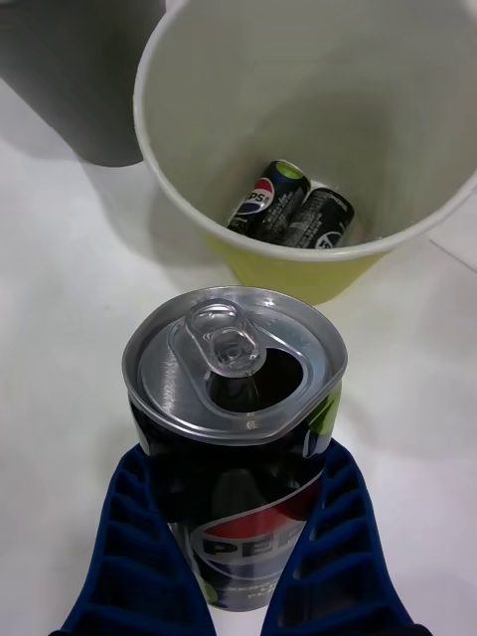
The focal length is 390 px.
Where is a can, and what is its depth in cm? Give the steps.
Location: (280, 191)
Opposite edges: (253, 191), (291, 214)
Size in pixels = √((291 - 253)² + (214 - 191)²) = 44 px
Real size ≈ 4.5 cm
Distance from the camera = focal length · real size / size in pixels = 390 · 4.5 / 44 = 39.9 cm
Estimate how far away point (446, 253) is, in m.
0.419
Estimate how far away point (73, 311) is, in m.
0.442
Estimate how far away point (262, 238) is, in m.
0.390
